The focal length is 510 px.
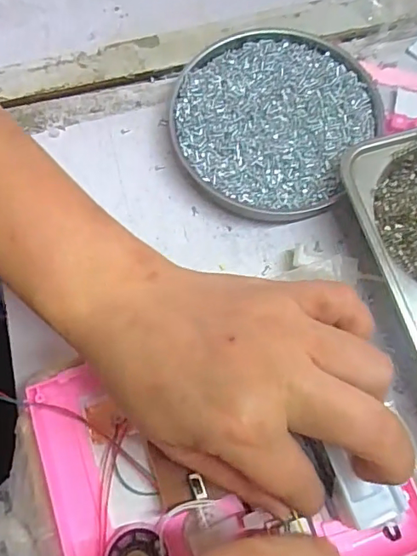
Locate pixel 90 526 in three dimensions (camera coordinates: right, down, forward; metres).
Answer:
(-0.056, 0.117, 0.248)

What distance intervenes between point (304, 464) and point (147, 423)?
2.51 inches

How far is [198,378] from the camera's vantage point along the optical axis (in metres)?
0.193

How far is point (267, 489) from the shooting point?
0.204 m

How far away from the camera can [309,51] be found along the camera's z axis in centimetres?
33.6

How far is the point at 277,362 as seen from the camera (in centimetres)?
19.3

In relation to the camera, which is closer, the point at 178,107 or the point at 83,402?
the point at 83,402

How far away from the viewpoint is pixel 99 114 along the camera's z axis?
348 mm

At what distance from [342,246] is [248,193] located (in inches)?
2.65

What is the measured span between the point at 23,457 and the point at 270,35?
0.300 m

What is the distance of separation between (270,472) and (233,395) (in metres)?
0.035

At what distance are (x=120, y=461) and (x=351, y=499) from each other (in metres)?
0.109

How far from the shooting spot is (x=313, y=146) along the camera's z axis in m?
0.321

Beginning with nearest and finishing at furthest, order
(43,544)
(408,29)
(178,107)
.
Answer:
(43,544), (178,107), (408,29)

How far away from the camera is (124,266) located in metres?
0.220

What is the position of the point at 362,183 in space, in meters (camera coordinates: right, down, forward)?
(0.089, -0.054, 0.291)

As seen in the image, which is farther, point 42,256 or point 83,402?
point 83,402

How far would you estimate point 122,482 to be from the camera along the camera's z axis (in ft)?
0.844

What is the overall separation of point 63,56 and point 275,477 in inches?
12.06

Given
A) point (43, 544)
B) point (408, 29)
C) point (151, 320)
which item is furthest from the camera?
point (408, 29)

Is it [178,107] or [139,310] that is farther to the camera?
[178,107]

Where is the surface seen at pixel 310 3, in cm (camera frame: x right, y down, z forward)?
(7.6, -20.5, 36.8)

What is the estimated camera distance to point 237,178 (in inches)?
12.49
